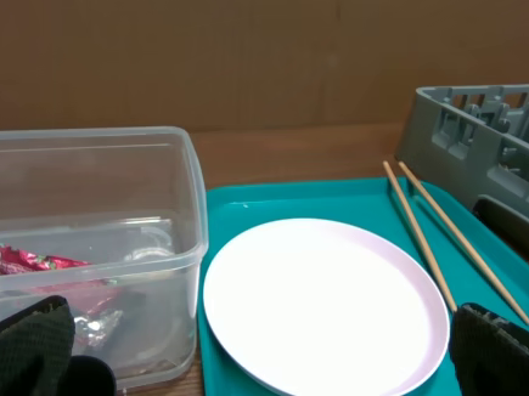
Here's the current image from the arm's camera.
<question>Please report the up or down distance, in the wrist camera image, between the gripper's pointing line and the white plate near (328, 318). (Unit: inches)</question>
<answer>down by 6.3</answer>
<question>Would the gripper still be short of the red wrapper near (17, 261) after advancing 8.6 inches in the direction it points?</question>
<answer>No.</answer>
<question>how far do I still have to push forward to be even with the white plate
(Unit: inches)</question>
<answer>6.1</answer>
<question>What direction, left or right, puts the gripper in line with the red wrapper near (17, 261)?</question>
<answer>left</answer>
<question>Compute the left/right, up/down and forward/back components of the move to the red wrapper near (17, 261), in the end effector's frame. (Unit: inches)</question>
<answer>left by 6.8, down by 4.0, forward by 6.0</answer>
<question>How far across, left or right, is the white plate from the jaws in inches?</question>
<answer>right by 2.0</answer>
